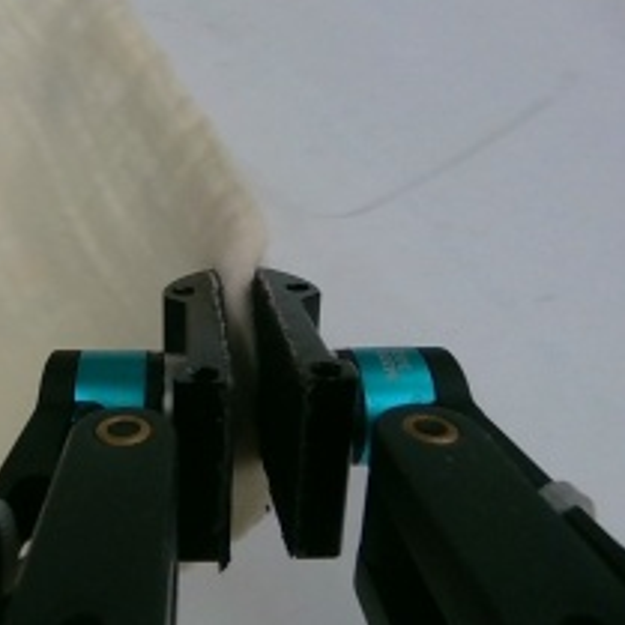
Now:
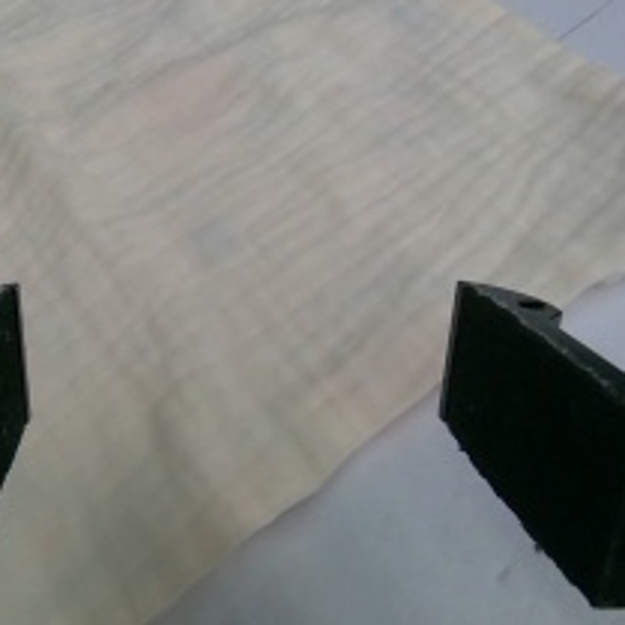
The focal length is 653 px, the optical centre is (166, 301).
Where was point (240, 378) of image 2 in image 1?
hidden
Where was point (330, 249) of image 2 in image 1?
hidden
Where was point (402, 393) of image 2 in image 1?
hidden
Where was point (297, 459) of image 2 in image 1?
hidden
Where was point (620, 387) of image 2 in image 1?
on the gripper
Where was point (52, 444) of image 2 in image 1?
out of view
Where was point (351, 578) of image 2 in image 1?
out of view
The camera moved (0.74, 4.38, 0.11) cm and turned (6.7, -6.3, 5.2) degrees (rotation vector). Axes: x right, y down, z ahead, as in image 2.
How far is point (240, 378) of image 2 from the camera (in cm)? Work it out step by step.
In image 1: hidden, so can't triangulate
Estimated depth ≈ 16.8 cm
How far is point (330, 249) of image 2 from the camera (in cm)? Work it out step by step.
In image 1: hidden, so can't triangulate
Estimated depth ≈ 18.6 cm
